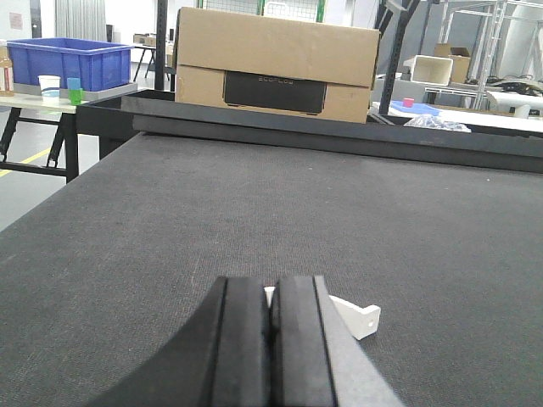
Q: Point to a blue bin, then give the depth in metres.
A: [68, 62], 1.441 m
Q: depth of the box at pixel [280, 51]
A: 0.950 m
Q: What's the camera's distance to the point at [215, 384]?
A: 0.071 m
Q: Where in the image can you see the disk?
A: not in the image
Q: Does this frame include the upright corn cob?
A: no
